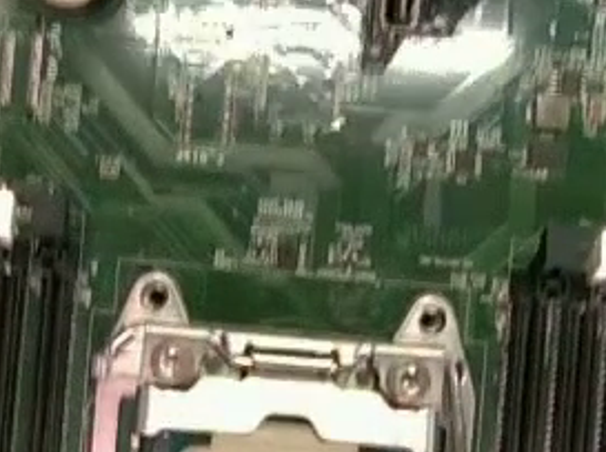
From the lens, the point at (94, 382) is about 17.1 centimetres away.
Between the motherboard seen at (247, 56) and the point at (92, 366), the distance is 7.1 centimetres.
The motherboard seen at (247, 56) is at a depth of 18.4 centimetres.
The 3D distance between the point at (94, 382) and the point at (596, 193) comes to 10.9 centimetres.
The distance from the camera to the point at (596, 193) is 18.8 centimetres.
